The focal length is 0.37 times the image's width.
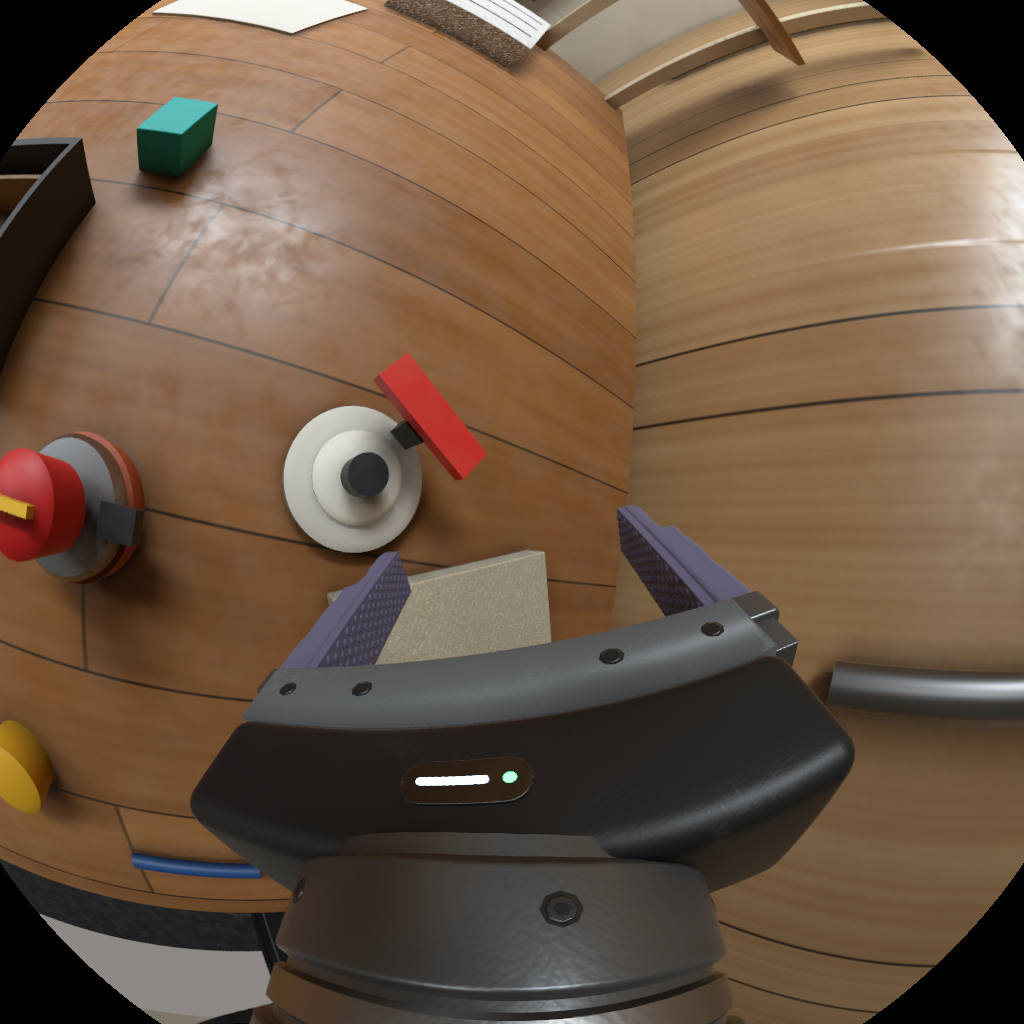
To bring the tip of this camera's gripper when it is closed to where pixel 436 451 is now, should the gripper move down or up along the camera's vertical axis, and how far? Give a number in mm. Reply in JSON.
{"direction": "up", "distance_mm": 65}

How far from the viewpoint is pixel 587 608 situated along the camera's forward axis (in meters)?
0.484

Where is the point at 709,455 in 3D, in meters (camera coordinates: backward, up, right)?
(-0.537, 0.090, 0.316)

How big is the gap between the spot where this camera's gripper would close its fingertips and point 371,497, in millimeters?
149

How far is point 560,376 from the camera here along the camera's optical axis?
0.454 metres

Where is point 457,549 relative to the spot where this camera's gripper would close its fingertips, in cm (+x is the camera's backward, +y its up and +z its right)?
(-17.5, -1.6, -5.2)

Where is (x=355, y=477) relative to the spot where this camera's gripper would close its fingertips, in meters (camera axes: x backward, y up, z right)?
(-0.065, 0.045, -0.110)

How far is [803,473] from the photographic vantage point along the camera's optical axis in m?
0.411

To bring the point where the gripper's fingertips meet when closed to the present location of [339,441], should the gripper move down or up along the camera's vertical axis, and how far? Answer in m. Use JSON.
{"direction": "up", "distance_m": 0.074}

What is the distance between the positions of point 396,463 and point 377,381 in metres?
0.074

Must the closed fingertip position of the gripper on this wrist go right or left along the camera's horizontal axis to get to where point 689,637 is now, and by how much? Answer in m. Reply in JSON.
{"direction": "right", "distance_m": 0.035}

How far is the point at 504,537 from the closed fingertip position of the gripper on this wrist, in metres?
0.212

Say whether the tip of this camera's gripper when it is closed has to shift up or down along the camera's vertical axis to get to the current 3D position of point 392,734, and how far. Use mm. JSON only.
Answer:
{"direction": "down", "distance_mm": 18}

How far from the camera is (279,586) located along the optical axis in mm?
253

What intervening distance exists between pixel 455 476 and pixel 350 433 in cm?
9.1

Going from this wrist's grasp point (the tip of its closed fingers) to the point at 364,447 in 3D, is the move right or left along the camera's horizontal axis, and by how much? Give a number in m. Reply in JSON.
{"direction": "left", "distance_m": 0.115}

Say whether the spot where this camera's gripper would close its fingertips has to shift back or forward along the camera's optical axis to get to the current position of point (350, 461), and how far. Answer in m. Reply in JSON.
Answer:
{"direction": "forward", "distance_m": 0.066}

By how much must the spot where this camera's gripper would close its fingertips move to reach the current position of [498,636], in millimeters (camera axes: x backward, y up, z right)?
(-168, -102, -12)

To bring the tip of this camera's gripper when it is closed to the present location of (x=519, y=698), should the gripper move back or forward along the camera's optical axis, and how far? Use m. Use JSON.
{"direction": "back", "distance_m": 0.126}

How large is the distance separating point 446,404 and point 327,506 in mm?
119
